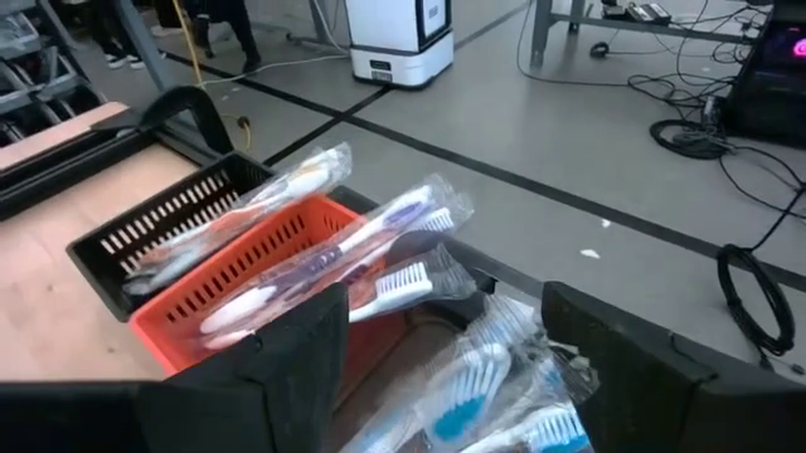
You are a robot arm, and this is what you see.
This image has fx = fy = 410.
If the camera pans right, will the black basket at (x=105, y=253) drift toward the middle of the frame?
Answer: No
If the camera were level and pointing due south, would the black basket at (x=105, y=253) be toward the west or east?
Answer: East
